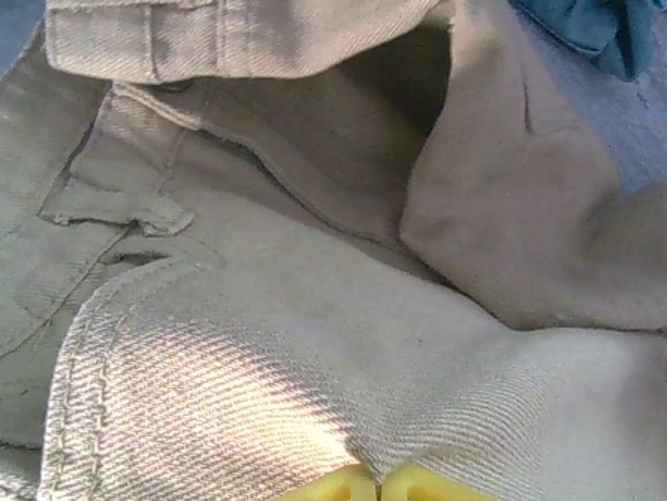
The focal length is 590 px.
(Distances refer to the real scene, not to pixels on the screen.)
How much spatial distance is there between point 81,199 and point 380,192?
0.114m

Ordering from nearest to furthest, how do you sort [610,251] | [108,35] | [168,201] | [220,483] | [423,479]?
[423,479] < [220,483] < [108,35] < [168,201] < [610,251]

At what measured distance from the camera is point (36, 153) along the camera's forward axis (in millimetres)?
209

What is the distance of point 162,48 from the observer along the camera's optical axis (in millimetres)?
184

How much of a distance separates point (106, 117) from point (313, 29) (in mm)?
86

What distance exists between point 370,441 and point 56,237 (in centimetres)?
14.9

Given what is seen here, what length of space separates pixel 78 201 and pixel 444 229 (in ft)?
0.441

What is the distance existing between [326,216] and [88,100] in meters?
0.097

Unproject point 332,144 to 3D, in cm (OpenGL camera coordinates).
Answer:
(0.0, 4.3, -24.4)

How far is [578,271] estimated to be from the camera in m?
0.250

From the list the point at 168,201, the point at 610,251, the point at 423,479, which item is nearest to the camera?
the point at 423,479

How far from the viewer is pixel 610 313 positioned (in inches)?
9.55

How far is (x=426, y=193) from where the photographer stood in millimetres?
223

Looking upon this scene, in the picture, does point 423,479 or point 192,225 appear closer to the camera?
point 423,479

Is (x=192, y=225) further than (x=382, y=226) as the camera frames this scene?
No

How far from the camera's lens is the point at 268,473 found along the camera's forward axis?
3.99 inches

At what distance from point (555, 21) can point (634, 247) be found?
13.8 centimetres

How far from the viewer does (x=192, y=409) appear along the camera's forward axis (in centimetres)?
10.5

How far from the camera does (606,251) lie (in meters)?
0.259

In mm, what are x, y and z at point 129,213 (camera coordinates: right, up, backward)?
(-69, 13, -204)

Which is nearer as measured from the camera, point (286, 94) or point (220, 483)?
point (220, 483)

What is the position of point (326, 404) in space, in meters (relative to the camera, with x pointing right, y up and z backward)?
(-0.001, -0.026, -0.096)

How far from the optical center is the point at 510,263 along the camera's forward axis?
0.239 metres
